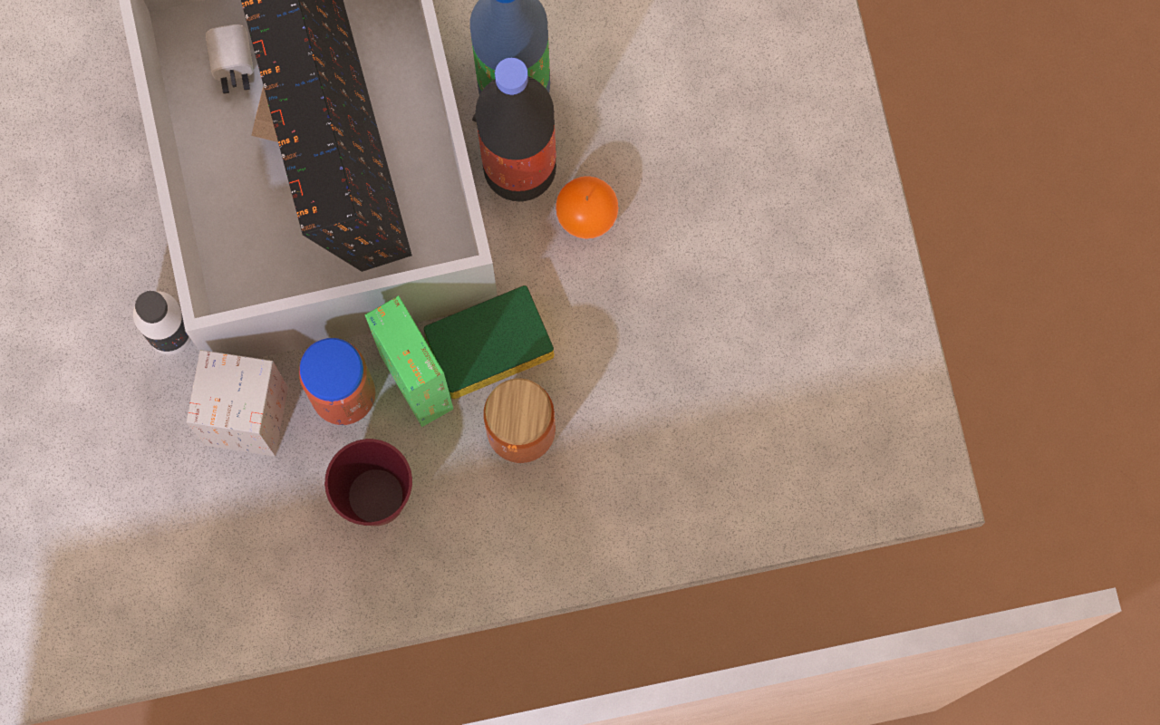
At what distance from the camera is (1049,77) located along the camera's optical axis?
334.8 cm

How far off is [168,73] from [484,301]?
1.369ft

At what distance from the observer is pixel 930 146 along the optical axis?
332.8 cm

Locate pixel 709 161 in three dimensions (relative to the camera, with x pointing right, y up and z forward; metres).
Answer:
(0.134, 0.208, 2.609)

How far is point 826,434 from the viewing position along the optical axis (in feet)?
8.363

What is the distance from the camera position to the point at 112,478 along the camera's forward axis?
2.541m

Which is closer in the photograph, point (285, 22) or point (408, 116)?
point (285, 22)

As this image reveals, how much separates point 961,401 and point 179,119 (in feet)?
3.785

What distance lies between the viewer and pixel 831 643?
3.191m

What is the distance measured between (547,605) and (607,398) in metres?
0.220

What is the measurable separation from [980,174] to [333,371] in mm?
1201

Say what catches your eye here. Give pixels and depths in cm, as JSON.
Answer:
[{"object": "bottle", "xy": [517, 133], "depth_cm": 240.0}, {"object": "box", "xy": [237, 402], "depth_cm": 242.5}]

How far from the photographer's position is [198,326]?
2.399 meters

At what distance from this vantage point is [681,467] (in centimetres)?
254.2

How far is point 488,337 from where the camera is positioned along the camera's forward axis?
252.9cm

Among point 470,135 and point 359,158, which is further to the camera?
point 470,135

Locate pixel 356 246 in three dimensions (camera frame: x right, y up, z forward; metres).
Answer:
(-0.215, 0.111, 2.421)
